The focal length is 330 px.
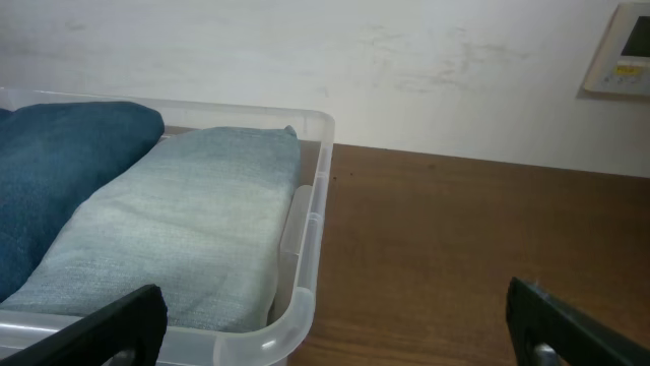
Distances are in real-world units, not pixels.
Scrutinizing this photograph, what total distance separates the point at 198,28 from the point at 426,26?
0.388 m

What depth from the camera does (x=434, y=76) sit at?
0.562m

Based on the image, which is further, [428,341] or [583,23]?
[583,23]

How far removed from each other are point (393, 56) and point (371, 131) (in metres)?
0.137

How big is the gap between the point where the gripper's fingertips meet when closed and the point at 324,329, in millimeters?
207

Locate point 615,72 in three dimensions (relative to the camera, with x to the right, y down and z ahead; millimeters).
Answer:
(453, -168, 503)

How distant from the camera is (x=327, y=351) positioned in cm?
26.3

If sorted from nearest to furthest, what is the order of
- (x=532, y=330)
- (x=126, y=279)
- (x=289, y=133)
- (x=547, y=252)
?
(x=532, y=330) < (x=126, y=279) < (x=289, y=133) < (x=547, y=252)

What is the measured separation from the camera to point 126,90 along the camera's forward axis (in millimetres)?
640

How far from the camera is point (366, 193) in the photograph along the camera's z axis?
477mm

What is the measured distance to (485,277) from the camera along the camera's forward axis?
0.345m

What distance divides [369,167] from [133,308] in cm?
49.7

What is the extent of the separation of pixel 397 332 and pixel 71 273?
0.241m

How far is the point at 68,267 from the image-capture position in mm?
189

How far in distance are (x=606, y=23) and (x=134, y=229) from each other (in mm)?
664

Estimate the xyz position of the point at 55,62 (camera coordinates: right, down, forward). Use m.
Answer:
(-0.513, -0.229, 0.628)

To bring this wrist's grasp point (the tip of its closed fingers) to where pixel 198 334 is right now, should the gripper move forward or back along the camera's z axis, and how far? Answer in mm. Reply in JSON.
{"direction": "forward", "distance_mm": 32}

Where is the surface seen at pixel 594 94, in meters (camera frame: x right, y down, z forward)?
(0.446, -0.143, 0.533)

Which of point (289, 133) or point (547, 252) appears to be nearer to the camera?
point (289, 133)

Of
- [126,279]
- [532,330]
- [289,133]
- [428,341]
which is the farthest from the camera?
[289,133]

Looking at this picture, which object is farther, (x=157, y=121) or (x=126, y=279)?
(x=157, y=121)

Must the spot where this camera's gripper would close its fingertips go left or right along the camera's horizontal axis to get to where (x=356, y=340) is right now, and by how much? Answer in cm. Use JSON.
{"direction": "right", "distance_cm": 2.9}

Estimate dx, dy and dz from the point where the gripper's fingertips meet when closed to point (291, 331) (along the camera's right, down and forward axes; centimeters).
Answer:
(-1.2, 2.7, 4.0)

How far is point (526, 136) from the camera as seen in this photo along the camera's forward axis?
58.4 cm

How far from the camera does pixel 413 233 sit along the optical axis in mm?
404

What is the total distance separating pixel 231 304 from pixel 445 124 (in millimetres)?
523

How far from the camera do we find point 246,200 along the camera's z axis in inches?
9.98
